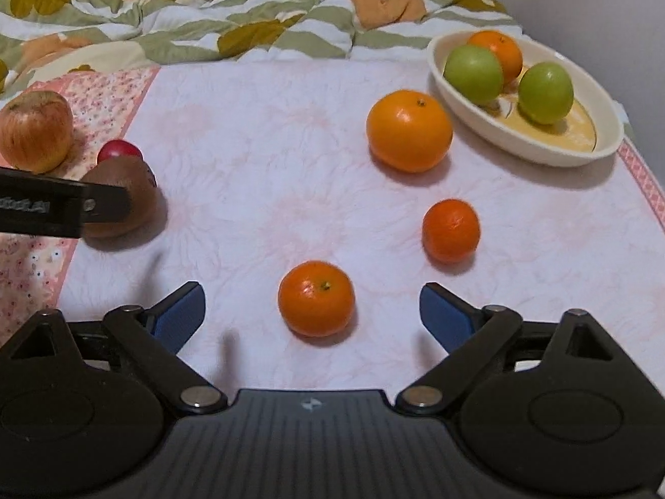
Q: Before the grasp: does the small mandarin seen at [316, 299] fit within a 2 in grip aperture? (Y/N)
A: Y.
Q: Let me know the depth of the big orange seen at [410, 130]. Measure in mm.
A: 228 mm.
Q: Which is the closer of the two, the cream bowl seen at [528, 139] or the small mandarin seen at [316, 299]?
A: The small mandarin.
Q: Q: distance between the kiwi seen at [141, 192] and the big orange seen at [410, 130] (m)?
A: 0.166 m.
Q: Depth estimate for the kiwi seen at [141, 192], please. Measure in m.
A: 0.205 m.
